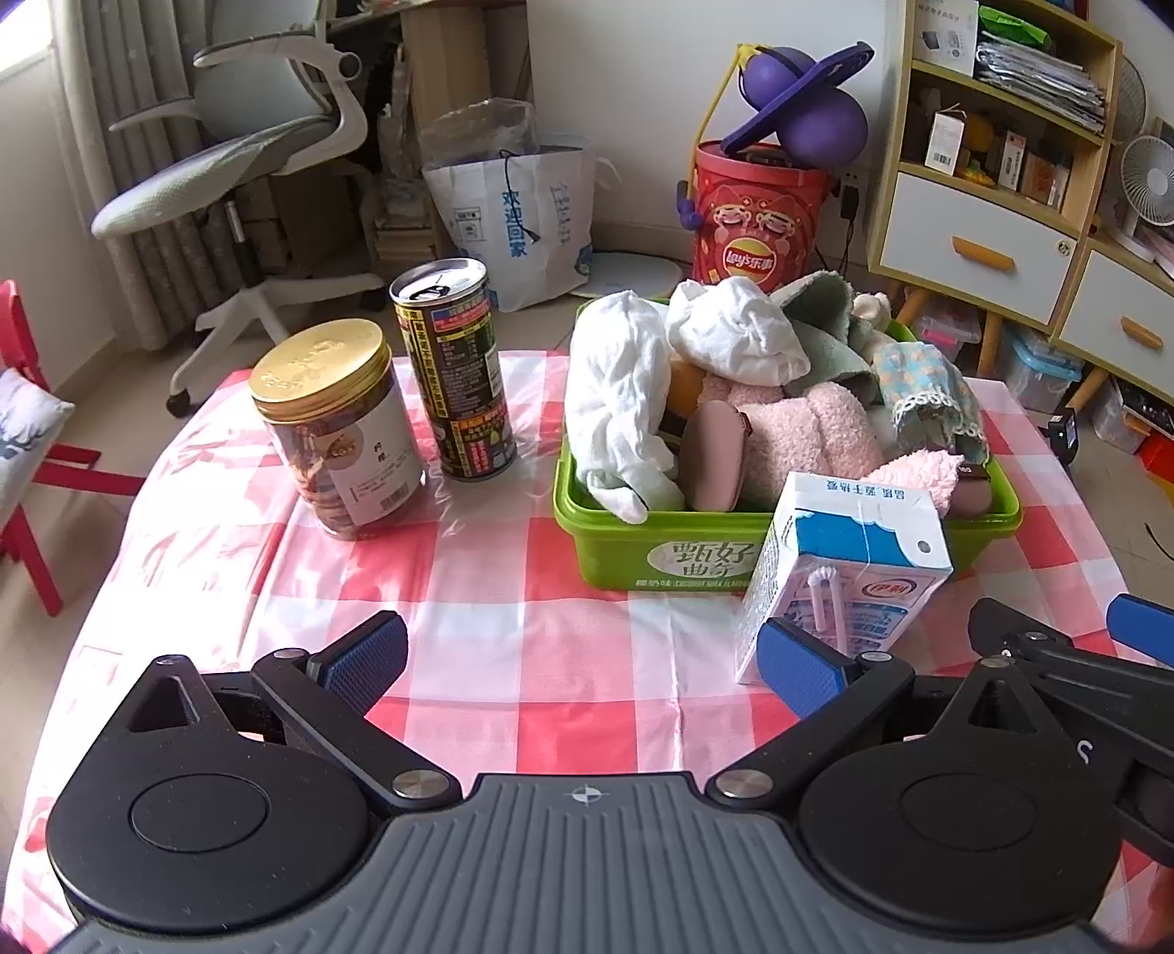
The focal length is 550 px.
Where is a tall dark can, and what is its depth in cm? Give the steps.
Location: (456, 371)
Opposite edges: (417, 383), (498, 358)
Apparent size = √((498 - 417)² + (383 - 358)²) = 85 px
Physical size ≈ 4.7 cm
Distance = focal length × physical size / apparent size = 550 × 4.7 / 85 = 30.4 cm
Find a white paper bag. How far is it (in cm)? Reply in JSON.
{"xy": [518, 221], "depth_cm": 98.2}
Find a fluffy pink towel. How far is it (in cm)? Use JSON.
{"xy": [804, 437], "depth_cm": 22.0}
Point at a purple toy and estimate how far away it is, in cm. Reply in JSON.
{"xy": [808, 122], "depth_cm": 70.2}
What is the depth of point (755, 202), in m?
0.843
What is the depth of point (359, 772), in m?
0.061
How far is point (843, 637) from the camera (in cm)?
19.8
